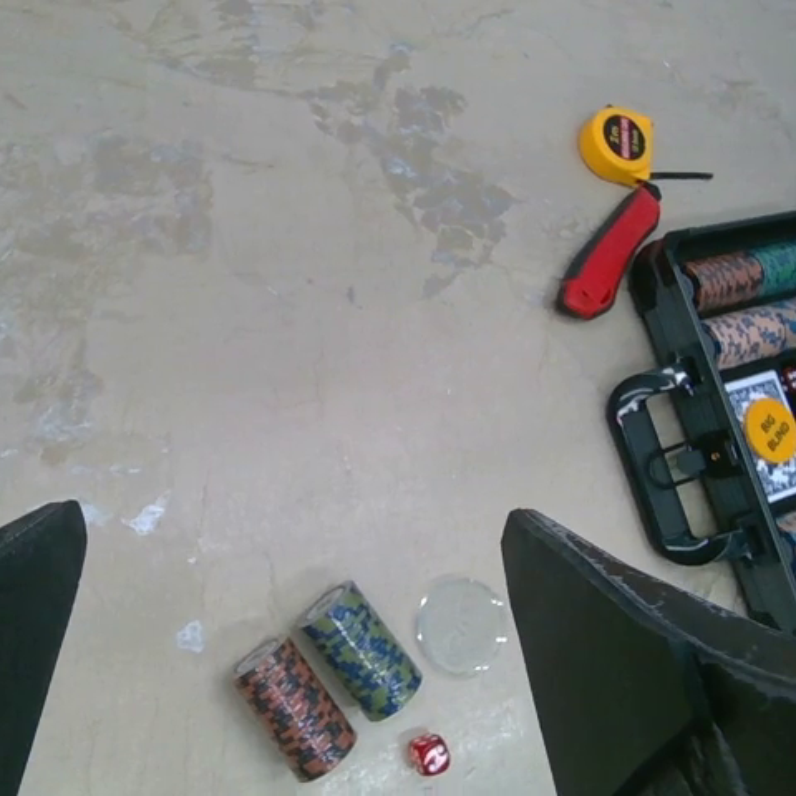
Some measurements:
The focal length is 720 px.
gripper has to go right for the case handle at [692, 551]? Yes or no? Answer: yes
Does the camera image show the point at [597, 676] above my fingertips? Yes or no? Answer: no
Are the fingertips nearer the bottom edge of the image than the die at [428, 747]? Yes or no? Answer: no
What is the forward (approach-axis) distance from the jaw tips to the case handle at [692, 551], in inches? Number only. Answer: 6.6
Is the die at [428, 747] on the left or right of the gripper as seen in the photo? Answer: right
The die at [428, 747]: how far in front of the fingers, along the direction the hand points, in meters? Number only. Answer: 0.045
